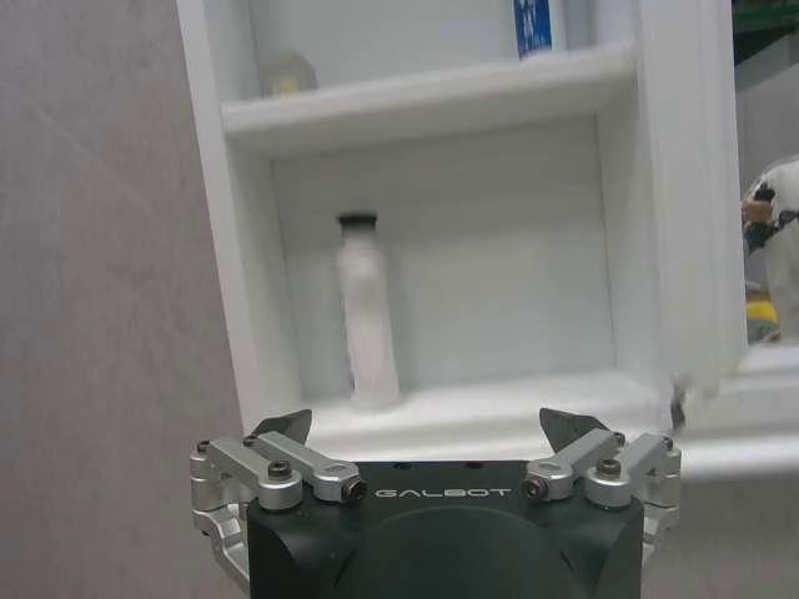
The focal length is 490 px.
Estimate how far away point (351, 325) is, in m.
0.36
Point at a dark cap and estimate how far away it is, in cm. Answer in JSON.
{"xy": [358, 221], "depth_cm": 36.0}
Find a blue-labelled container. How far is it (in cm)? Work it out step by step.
Position in the image: (536, 25)
Endpoints: (516, 28), (562, 24)
Size in pixels = √((562 − 516)² + (28 − 24)²) = 46 px
Physical size ≈ 3.2 cm
Depth = focal length × physical size ÷ size in pixels = 490 × 3.2 ÷ 46 = 34.1 cm
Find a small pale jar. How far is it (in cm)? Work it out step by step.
Position in the image: (285, 75)
Endpoints: (260, 80), (312, 68)
Size in pixels = √((312 − 260)² + (80 − 68)²) = 53 px
Physical size ≈ 3.9 cm
Depth = focal length × physical size ÷ size in pixels = 490 × 3.9 ÷ 53 = 36.1 cm
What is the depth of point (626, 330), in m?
0.37
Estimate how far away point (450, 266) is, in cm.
41.0
